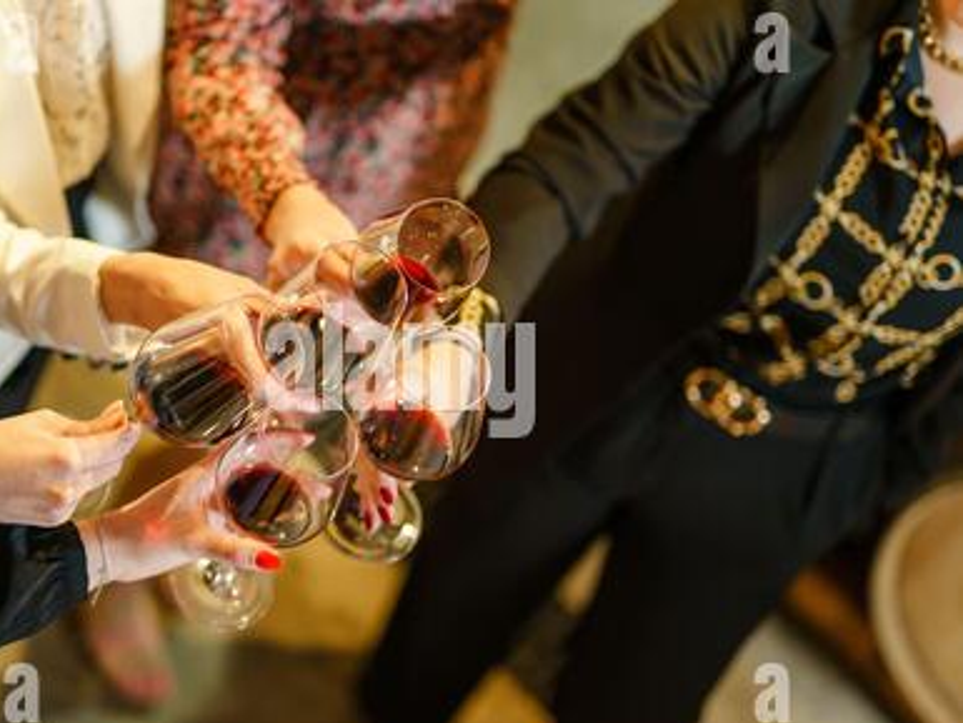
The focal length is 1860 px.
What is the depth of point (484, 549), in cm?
188.5
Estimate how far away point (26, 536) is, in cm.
122.8
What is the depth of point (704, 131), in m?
1.549
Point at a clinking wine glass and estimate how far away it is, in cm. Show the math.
Position in the image: (411, 434)
Edges: (361, 556), (456, 328)
Apparent size = √((456 - 361)² + (556 - 328)²) = 247 px
Real size ≈ 17.0 cm
Distance from the camera = focal length × real size / apparent size = 1860 × 17.0 / 247 = 128.0 cm
